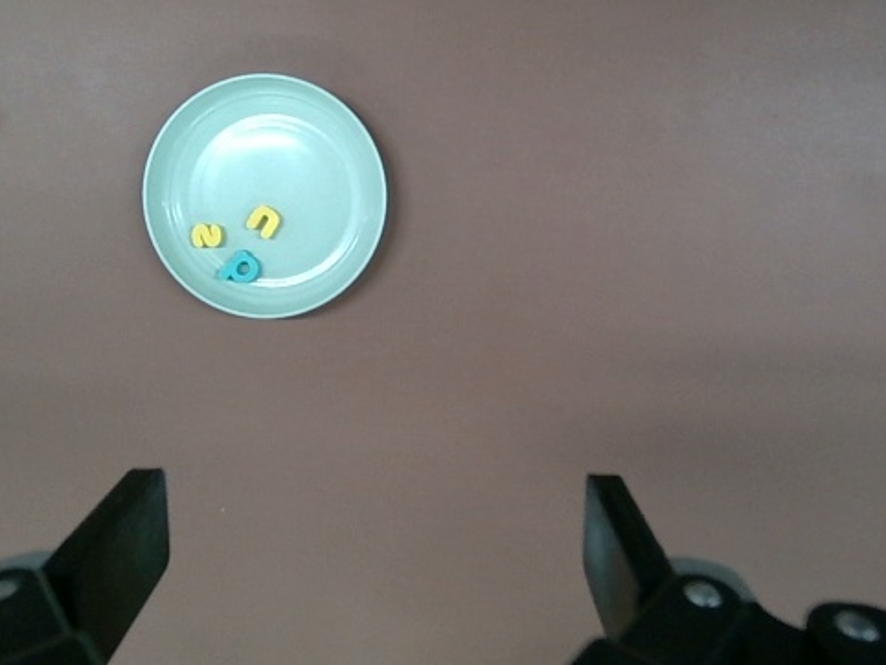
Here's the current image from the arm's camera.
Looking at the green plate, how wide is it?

19.9 centimetres

